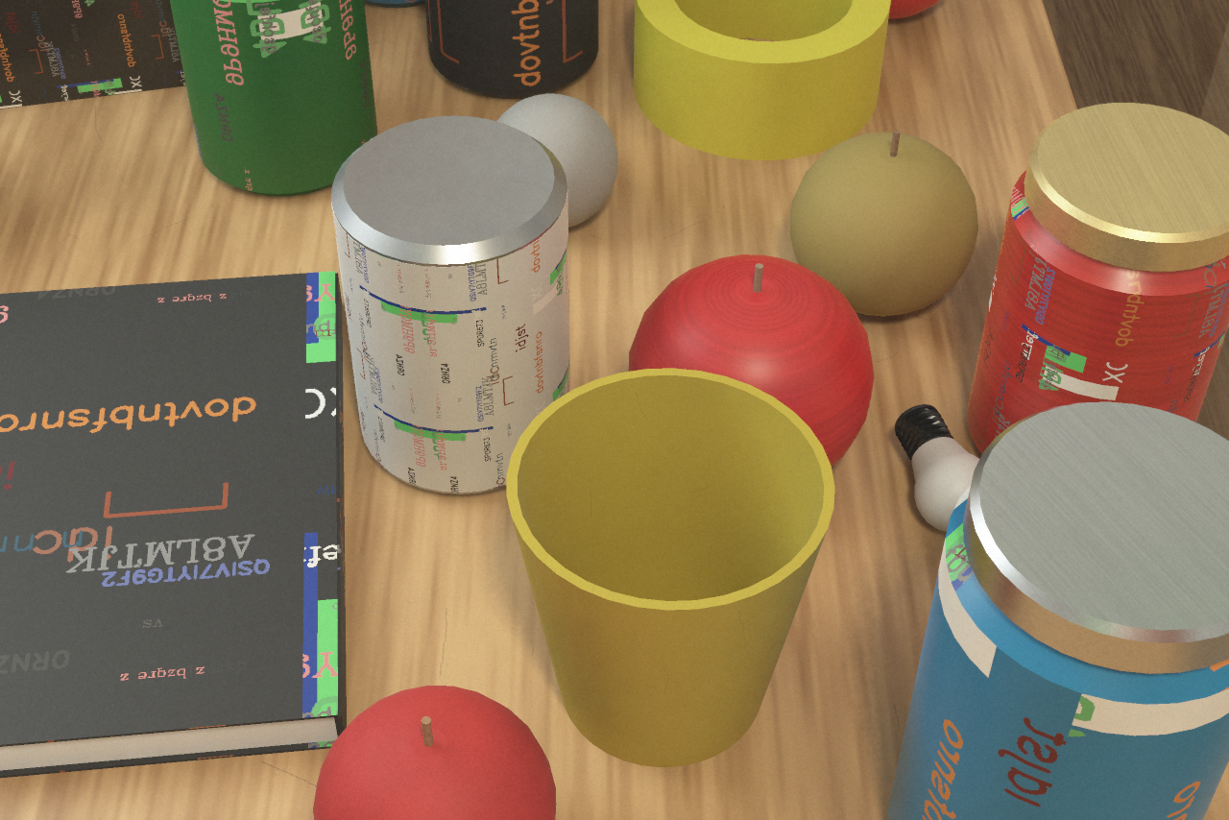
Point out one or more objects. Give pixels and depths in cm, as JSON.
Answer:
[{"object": "bulb", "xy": [934, 463], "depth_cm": 59.3}]

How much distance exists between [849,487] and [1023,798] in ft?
0.637

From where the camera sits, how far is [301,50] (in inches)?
26.67

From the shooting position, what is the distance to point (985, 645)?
0.415 m

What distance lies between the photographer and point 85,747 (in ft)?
1.736

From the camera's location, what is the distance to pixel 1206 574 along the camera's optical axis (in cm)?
40.1

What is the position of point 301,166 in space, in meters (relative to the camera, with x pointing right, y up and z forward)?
(-0.125, 0.097, 0.713)

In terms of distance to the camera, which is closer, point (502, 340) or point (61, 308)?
point (502, 340)

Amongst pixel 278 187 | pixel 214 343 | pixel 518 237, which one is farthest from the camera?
pixel 278 187

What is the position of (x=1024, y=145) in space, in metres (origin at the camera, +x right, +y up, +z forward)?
(0.174, 0.112, 0.757)

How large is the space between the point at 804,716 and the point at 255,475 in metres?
0.197

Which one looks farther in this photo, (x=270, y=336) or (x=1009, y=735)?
(x=270, y=336)

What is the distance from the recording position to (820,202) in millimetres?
646

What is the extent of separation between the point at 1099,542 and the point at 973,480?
33 mm

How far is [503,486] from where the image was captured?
2.002 ft

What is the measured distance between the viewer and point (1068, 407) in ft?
1.438

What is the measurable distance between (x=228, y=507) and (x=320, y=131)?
18.6 centimetres

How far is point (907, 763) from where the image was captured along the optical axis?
48.3 cm
